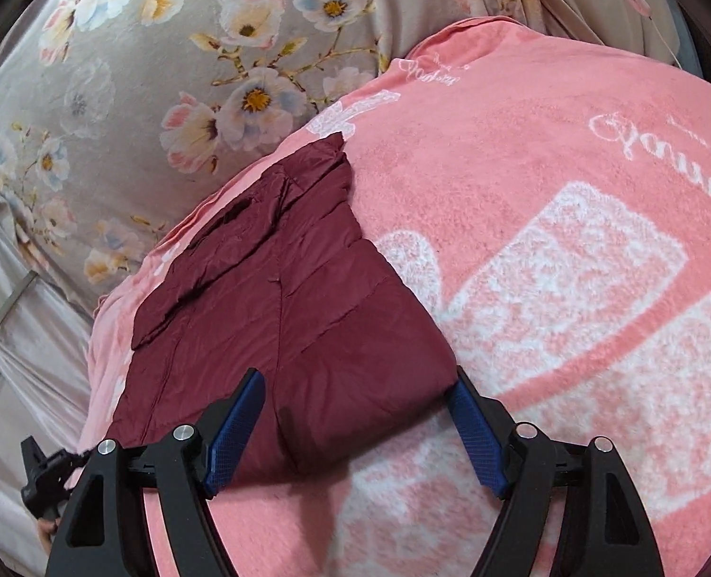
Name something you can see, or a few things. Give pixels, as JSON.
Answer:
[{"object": "folded maroon quilted jacket", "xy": [282, 311]}]

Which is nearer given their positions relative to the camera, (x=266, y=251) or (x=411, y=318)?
(x=411, y=318)

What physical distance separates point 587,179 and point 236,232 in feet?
1.297

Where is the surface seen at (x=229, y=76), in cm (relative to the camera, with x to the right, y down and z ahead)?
(-29.2, -49.8, 50.0)

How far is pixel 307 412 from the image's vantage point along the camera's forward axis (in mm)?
121

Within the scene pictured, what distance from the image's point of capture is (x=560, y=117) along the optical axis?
179mm

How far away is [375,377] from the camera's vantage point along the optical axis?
0.381ft

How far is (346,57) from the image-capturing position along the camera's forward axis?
1.801 ft

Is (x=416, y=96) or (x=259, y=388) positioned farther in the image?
(x=416, y=96)

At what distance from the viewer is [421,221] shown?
0.198 metres

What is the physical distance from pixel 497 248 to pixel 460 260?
23 millimetres

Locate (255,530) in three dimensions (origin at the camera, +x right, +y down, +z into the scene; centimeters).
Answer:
(-5.6, 13.4, 11.3)

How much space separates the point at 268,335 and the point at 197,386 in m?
0.090

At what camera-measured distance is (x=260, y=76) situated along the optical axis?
0.535 meters

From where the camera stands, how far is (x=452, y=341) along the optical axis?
0.432ft

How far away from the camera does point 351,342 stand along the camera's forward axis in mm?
138

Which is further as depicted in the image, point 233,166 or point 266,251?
point 233,166

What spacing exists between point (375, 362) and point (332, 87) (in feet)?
2.406
